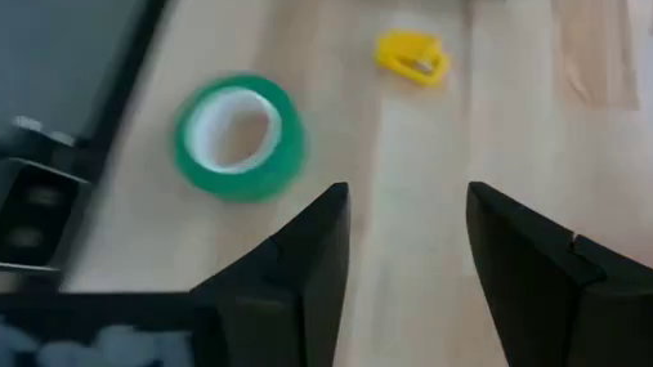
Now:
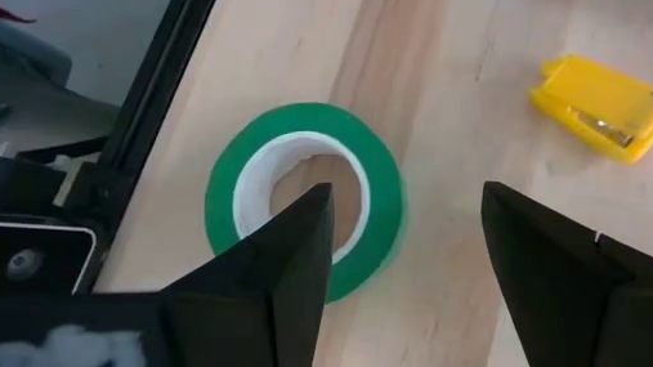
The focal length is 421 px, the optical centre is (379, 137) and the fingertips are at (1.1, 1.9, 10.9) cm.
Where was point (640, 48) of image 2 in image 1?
[436, 24]
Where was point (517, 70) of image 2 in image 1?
[365, 45]
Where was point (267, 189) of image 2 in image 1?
[213, 131]
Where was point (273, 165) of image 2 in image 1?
[217, 116]
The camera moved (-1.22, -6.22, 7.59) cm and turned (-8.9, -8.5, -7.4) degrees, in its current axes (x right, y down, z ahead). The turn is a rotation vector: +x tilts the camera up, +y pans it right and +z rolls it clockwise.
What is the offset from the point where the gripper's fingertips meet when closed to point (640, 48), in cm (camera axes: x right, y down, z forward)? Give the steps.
In image 1: (436, 24)
Lens distortion: small
Corrected for the turn = (436, 24) rotated by (8.9, 8.5, 7.4) degrees = (527, -42)
Shift in x = 527 - 640 = -113 px
Pixels from centre = 527 - 379 = 148 px
Depth = (focal length * move right - pixels from centre * move ahead) / shift = (421 * (-1.22) - 148 * 7.59) / (-113) = (-513.62 - 1123.32) / (-113) = -1636.94 / (-113) = 14.5 cm
Right of the camera: about 9.2 cm
Down from the camera: about -3.1 cm
Offset = (right, down, depth) - fingertips = (9.2, -3.1, 14.5) - (1.1, 1.9, 10.9) = (8.1, -5.0, 3.6) cm
Between the fingers? no
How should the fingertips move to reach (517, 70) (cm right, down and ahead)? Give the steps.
In image 1: (365, 45)
Lens distortion: small
Corrected for the turn = (365, 45) rotated by (8.9, 8.5, 7.4) degrees = (446, -25)
Shift in y = -25 - 70 = -95 px
Pixels from centre = -25 - 137 = -162 px
Depth = (focal length * move down - pixels from centre * move ahead) / shift = (421 * (-6.22) - (-162) * 7.59) / (-95) = (-2618.62 - (-1229.58)) / (-95) = -1389.04 / (-95) = 14.6 cm
Right of the camera = (x - centre x) * depth / focal length = (517 - 379) * 14.6 / 421 = 4.8 cm
Down from the camera = (y - centre y) * depth / focal length = (70 - 137) * 14.6 / 421 = -2.3 cm
Offset = (right, down, depth) - fingertips = (4.8, -2.3, 14.6) - (1.1, 1.9, 10.9) = (3.7, -4.2, 3.7) cm
Between the fingers? no
